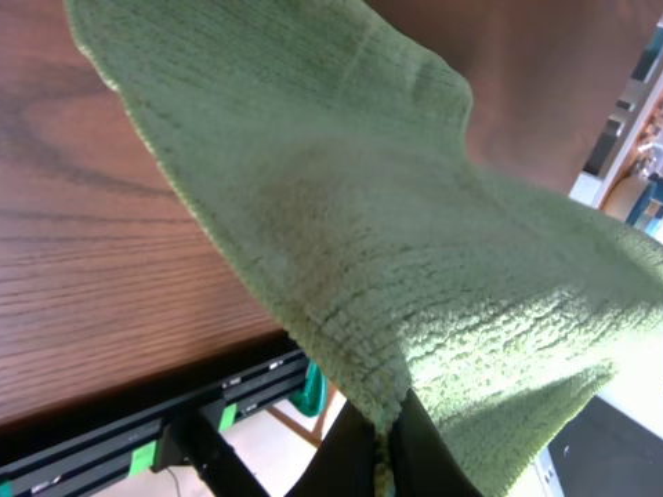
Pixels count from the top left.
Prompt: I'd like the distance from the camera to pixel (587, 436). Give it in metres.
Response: around 3.053 m

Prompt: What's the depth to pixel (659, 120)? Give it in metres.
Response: around 1.002 m

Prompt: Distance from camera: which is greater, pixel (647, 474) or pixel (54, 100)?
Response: pixel (647, 474)

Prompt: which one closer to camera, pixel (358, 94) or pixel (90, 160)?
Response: pixel (90, 160)

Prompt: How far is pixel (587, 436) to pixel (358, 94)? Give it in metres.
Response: around 3.644 m

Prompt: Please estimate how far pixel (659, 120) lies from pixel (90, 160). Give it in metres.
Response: around 1.228 m

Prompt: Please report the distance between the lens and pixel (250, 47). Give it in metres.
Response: around 0.212 m

